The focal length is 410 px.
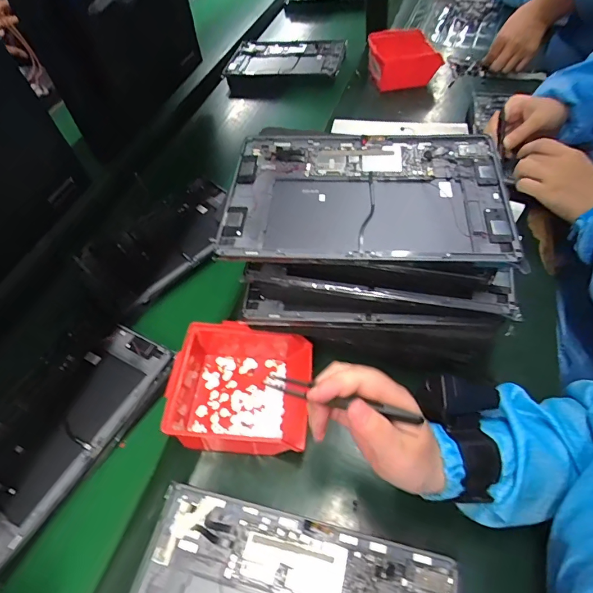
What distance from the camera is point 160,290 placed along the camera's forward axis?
0.545 m

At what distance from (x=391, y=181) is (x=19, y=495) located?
0.476 metres

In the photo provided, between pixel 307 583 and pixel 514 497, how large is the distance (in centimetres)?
17.9

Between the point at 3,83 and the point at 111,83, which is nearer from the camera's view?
the point at 3,83

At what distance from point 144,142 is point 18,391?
17.24 inches

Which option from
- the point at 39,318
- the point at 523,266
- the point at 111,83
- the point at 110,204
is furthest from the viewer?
the point at 110,204

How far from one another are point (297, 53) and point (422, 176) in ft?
2.220

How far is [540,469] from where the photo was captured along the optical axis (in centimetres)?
32.0

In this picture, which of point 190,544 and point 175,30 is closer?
point 190,544

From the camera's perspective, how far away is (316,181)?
0.402 m

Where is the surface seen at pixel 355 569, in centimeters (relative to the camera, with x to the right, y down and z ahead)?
(4.9, 22.7, 33.8)

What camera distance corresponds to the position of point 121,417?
0.438m

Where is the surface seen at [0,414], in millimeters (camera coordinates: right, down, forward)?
(-327, 130, 455)

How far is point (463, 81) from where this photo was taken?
0.781 m

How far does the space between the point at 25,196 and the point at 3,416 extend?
0.290 metres

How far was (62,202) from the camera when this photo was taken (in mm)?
607

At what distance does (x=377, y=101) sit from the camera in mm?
805

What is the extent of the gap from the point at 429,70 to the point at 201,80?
0.453m

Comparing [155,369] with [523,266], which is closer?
[523,266]

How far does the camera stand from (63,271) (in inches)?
22.54

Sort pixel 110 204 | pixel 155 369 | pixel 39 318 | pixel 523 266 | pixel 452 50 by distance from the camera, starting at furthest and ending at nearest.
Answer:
pixel 452 50
pixel 110 204
pixel 39 318
pixel 155 369
pixel 523 266

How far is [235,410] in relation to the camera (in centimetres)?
44.6

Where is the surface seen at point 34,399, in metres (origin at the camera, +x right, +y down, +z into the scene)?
(-0.296, 0.116, 0.465)
